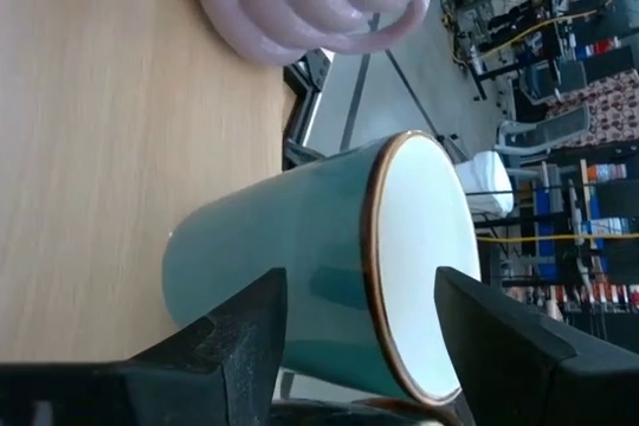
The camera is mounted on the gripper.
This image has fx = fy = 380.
To line the gripper up with the mug near (333, 260), it should move 0.010 m left and 0.005 m up.
